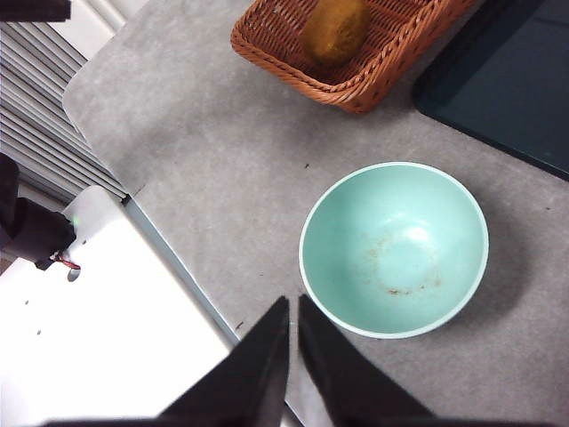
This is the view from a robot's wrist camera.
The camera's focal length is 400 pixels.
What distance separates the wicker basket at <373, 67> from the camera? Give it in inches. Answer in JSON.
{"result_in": 12.5}

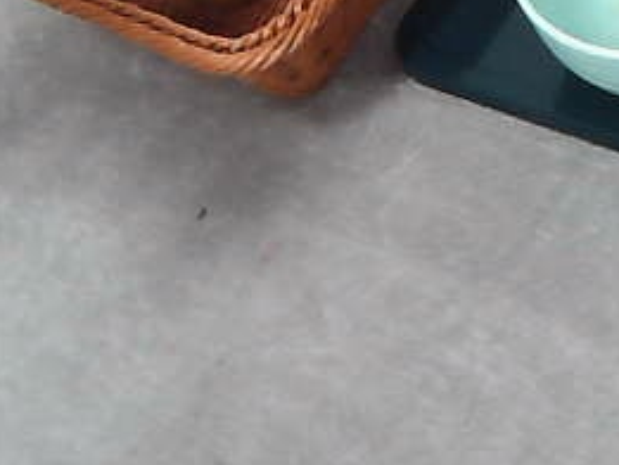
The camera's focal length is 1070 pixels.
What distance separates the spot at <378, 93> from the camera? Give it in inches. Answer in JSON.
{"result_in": 18.7}

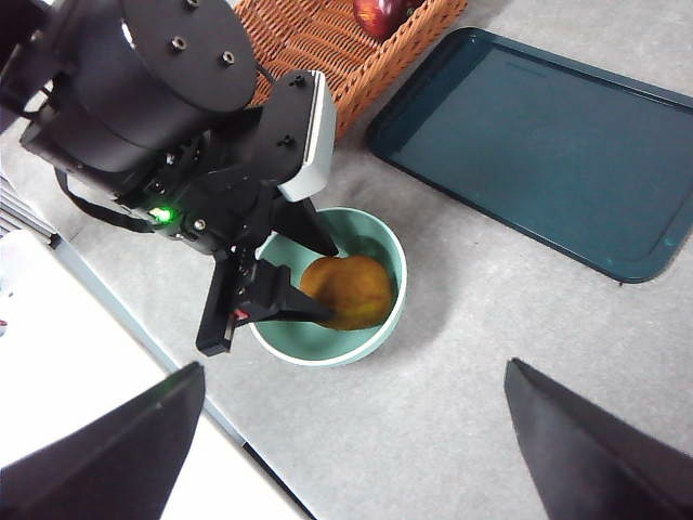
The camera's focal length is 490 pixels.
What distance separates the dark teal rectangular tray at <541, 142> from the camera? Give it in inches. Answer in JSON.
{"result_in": 15.7}

